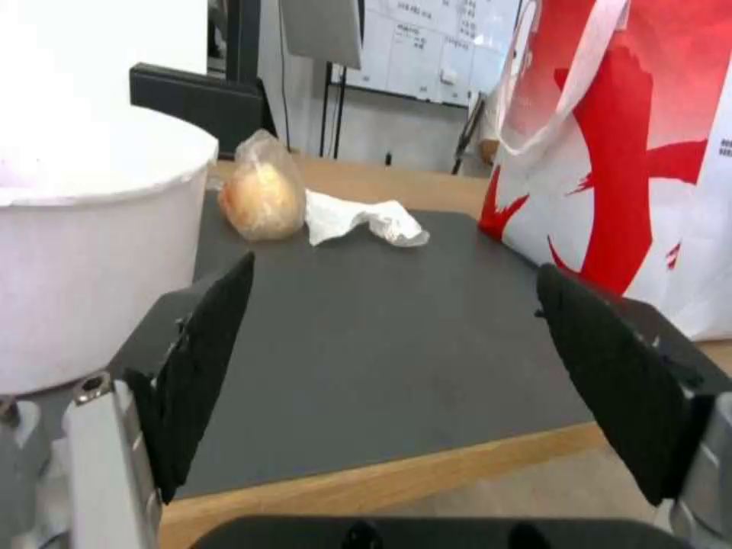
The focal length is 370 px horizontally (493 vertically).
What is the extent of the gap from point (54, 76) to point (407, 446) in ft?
2.543

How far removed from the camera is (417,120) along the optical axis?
11.491 feet

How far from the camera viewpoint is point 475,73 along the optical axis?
3.431 metres

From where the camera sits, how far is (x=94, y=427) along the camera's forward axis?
0.064 metres

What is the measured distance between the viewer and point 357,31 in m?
1.734

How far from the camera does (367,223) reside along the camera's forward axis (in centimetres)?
50.8

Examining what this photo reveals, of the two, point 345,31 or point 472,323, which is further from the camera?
point 345,31

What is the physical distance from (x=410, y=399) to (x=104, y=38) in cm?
72.6

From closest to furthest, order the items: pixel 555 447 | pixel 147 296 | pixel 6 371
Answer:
pixel 6 371 < pixel 147 296 < pixel 555 447

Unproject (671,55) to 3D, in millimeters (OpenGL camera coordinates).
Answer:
(271, 146, -324)

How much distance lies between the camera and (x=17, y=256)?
152 millimetres

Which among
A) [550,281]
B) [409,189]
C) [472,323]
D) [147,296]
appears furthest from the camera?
[409,189]

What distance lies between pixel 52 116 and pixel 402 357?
0.328m

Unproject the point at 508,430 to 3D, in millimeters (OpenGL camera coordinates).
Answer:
(97, -78, -248)

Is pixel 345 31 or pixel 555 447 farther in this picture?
pixel 345 31

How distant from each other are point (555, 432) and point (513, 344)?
8.7 centimetres

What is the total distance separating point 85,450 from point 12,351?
15.9cm

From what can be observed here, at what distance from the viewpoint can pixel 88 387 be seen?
0.072 meters

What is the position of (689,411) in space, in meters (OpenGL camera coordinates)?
(0.063, -0.020, -0.072)

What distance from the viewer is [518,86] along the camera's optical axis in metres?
0.440

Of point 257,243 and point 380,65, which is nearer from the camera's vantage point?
point 257,243

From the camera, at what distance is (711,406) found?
0.231 feet

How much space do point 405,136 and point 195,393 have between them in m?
3.600
